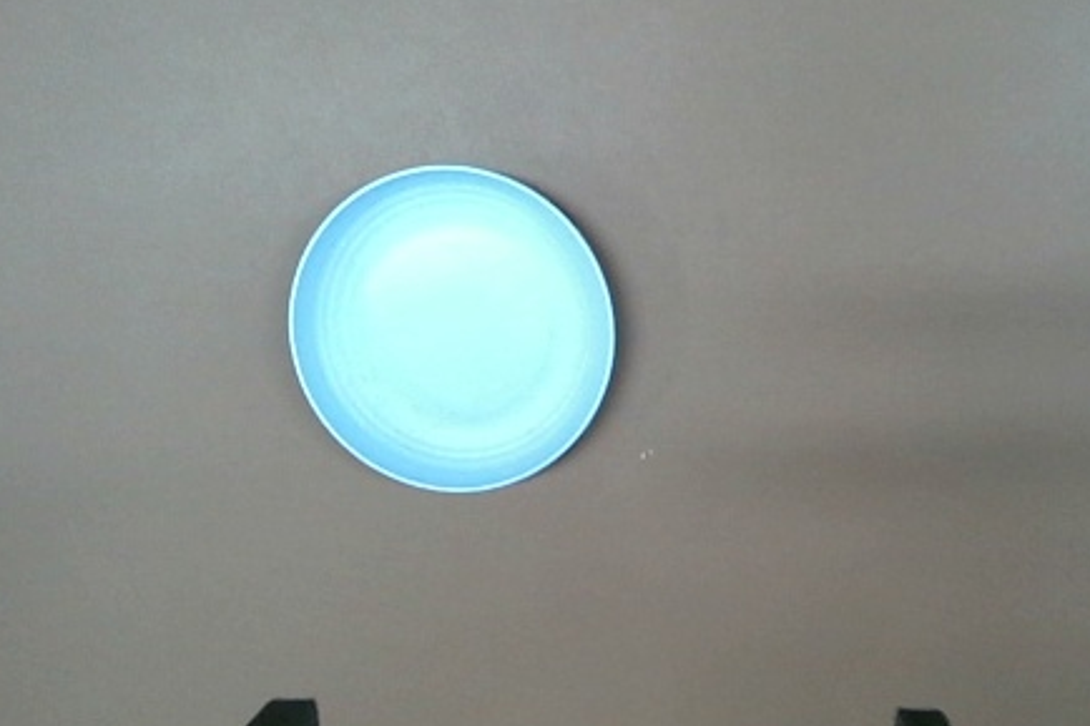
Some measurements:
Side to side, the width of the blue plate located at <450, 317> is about 19.8 centimeters.
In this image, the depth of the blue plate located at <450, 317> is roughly 60.5 centimeters.
